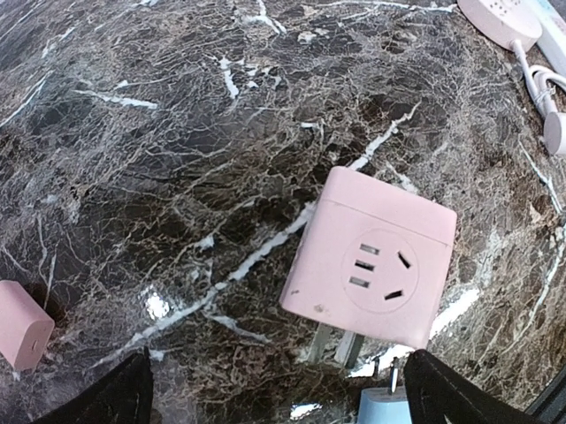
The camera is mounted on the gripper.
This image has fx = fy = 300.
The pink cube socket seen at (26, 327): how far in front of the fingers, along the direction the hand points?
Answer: 2.5 centimetres
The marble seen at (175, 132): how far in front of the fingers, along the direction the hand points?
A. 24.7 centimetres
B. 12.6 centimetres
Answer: B. 12.6 centimetres
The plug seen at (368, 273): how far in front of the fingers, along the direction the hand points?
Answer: 2.5 centimetres
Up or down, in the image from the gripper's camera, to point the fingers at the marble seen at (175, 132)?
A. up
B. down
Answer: A. up
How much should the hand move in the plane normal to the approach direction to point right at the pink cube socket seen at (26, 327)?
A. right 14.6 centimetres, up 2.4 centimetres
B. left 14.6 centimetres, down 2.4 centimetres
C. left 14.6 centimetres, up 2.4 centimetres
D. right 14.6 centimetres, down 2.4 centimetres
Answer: B. left 14.6 centimetres, down 2.4 centimetres
